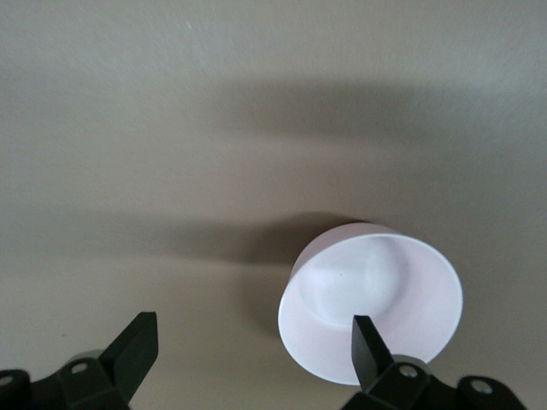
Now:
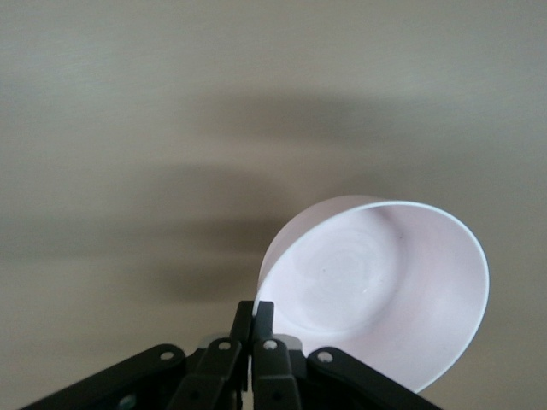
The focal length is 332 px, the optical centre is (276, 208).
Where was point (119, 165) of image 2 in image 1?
[348, 142]
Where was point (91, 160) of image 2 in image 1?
[321, 136]
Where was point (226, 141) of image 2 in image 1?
[465, 120]
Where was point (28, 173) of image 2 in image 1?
[258, 148]
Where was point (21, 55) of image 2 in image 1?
[277, 23]
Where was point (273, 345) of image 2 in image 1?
on the gripper
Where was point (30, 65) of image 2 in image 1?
[283, 33]
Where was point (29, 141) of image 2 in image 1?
[266, 114]
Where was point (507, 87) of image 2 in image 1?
out of view
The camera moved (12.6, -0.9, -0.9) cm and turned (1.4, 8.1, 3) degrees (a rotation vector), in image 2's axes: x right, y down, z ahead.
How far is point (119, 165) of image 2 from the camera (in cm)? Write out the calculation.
Same point in image 1: (348, 142)
Lens distortion: small
With the camera's turn undone = (348, 142) rotated by (-1.4, -8.1, -3) degrees = (297, 149)
Disparity in x = 297 - 119 = 178 px
Pixels from centre = 297 - 276 = 21 px
Depth = (focal length · move right - pixels from centre · move ahead) / disparity = (332 · 12.6 - 21 · (-0.9)) / 178 = (4183.2 - (-18.9)) / 178 = 4202.1 / 178 = 23.6 cm
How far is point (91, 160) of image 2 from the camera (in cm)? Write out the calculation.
Same point in image 1: (321, 136)
Lens distortion: small
With the camera's turn undone = (321, 136) rotated by (-1.4, -8.1, -3) degrees = (270, 144)
Disparity in x = 270 - 91 = 179 px
Pixels from centre = 270 - 276 = -6 px
Depth = (focal length · move right - pixels from centre · move ahead) / disparity = (332 · 12.6 - (-6) · (-0.9)) / 179 = (4183.2 - 5.4) / 179 = 4177.8 / 179 = 23.3 cm
